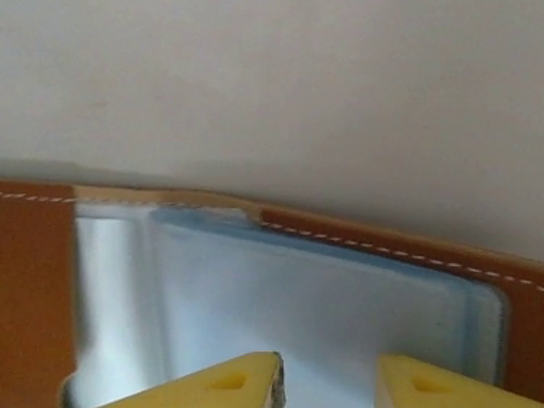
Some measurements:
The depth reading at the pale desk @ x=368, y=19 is 9.7 centimeters.
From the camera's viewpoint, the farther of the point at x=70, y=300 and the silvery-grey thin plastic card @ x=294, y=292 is the point at x=70, y=300.
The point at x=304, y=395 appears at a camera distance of 11.8 centimeters.
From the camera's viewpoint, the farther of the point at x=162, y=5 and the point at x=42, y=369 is the point at x=42, y=369.
